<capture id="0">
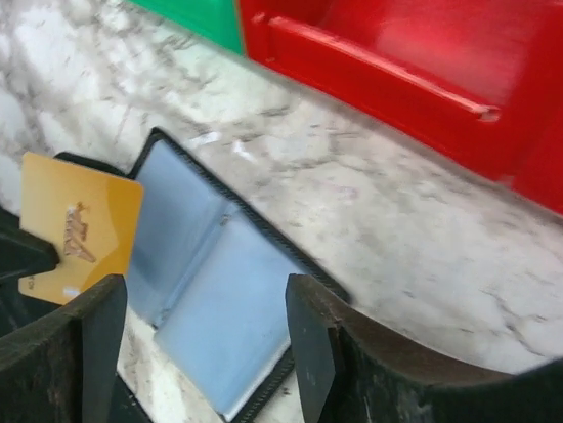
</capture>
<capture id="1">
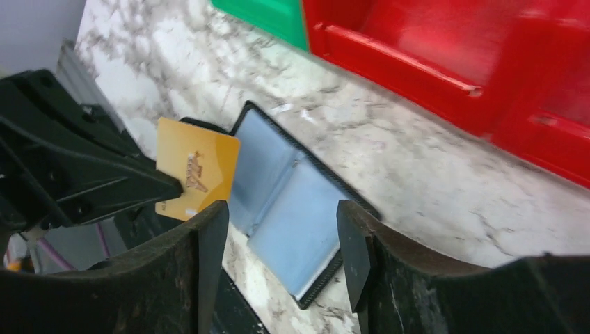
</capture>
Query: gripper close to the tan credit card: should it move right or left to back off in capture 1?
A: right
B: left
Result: A
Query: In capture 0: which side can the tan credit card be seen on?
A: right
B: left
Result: B
